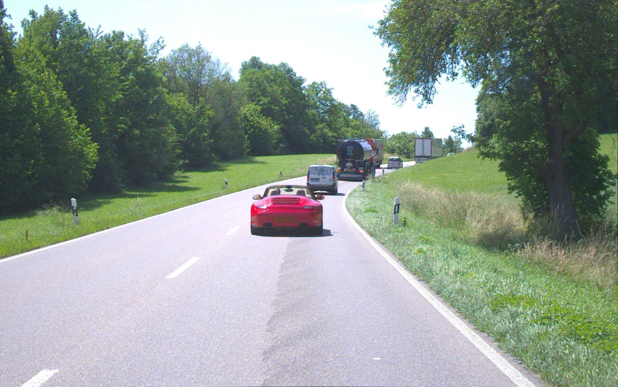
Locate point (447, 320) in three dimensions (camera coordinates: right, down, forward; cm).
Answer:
(149, 137, 1167)

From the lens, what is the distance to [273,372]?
8.60 meters

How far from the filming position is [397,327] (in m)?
11.1

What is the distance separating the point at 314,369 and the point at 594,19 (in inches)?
697

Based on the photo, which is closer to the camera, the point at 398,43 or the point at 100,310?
the point at 100,310

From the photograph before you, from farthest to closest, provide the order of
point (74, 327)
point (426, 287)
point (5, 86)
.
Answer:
point (5, 86) > point (426, 287) > point (74, 327)

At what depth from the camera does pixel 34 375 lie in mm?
8436

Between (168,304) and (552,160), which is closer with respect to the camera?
(168,304)

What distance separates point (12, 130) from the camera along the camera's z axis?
76009mm

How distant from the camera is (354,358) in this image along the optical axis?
365 inches

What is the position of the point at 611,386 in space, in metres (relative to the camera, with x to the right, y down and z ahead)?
(2.08, 1.33, 7.55)

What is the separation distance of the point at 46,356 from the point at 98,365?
77 centimetres

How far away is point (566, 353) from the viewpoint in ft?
28.0

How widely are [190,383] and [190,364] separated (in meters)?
0.77

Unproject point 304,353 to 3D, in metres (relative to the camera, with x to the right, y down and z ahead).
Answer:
(-0.02, 1.41, 9.52)

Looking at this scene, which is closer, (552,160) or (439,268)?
(439,268)

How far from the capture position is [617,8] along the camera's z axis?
25.6 m

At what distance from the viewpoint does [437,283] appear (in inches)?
597

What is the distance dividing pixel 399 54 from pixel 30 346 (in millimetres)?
21966

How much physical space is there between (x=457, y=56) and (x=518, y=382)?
21.1 meters

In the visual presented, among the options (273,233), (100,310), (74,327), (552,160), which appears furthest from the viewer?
(552,160)

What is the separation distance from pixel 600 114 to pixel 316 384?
64.5 feet

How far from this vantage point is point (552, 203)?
29.6 metres
